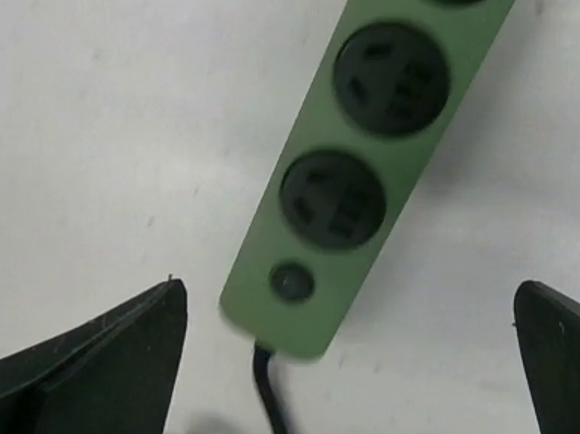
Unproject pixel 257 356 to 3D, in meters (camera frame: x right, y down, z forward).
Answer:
(-0.014, 0.061, 0.259)

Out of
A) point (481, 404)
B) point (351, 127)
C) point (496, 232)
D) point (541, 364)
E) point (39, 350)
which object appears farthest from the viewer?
point (481, 404)

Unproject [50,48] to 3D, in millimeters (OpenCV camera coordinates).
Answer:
(-95, -68, 247)

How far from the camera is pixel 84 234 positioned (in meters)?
0.27

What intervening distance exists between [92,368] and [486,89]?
0.16 meters

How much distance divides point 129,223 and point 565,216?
17.7 centimetres

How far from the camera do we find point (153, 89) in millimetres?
238

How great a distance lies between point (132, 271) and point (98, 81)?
8.2 centimetres

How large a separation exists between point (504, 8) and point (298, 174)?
7.9 cm

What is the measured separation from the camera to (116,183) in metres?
0.26

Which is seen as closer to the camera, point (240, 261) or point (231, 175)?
point (240, 261)

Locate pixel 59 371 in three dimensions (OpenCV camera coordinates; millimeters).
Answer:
(-34, 23, 92)

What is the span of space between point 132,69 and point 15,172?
0.08 m

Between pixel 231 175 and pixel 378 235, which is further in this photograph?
pixel 231 175

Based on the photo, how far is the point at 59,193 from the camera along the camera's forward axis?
268 millimetres

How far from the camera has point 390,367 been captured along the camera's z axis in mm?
244

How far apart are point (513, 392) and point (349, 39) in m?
0.15

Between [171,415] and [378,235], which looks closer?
[378,235]

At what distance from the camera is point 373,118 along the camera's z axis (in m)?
0.18

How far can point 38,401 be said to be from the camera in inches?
3.29

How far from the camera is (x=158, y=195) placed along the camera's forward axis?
9.96 inches

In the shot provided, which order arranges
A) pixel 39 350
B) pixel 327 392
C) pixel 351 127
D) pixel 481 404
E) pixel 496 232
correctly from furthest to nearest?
pixel 327 392 → pixel 481 404 → pixel 496 232 → pixel 351 127 → pixel 39 350

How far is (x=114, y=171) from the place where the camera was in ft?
0.84
